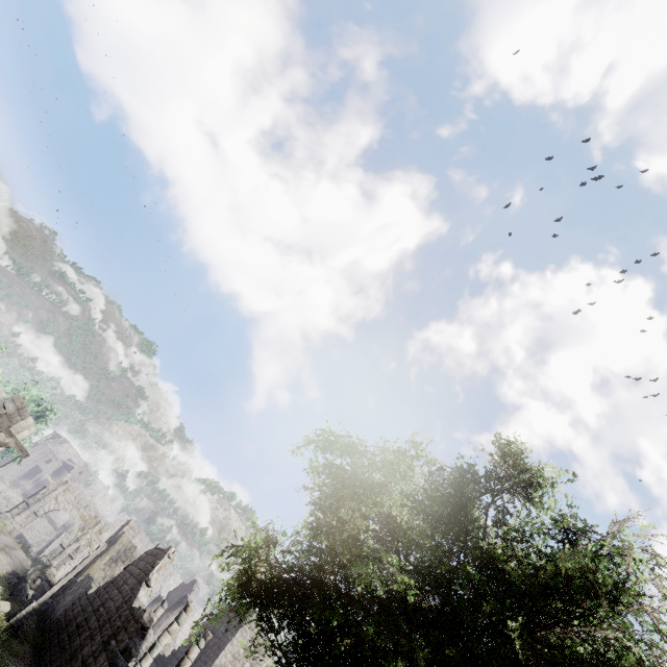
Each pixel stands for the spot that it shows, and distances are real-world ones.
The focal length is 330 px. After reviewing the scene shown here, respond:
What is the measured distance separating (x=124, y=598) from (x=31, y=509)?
85.4ft

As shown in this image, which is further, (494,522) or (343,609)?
(494,522)

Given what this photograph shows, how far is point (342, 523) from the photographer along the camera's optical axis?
9.55m

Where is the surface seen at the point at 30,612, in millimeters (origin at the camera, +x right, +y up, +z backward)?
(-15844, -14590, -17453)

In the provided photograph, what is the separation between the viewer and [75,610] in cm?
2003

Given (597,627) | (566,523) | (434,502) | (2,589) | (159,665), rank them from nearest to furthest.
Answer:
(597,627)
(566,523)
(434,502)
(2,589)
(159,665)

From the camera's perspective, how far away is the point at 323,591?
6.28m

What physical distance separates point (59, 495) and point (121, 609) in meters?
27.0

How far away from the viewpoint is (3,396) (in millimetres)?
24953

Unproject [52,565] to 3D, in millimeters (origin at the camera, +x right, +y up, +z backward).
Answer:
(-27687, -22858, -32875)

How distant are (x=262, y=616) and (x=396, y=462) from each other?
4.66m

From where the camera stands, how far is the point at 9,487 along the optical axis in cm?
5828

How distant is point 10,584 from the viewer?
70.6ft

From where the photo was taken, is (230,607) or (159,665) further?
(159,665)

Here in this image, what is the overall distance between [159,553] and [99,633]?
433 cm

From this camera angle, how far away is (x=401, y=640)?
20.0 ft

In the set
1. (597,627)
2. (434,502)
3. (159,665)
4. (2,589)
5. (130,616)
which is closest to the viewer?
(597,627)

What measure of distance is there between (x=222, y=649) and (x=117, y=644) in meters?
13.8

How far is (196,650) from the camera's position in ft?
50.5

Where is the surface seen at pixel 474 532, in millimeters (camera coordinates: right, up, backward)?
(3937, -5535, -9297)

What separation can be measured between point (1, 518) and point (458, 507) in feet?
129

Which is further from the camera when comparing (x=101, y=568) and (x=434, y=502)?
(x=101, y=568)

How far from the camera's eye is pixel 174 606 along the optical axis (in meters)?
34.0
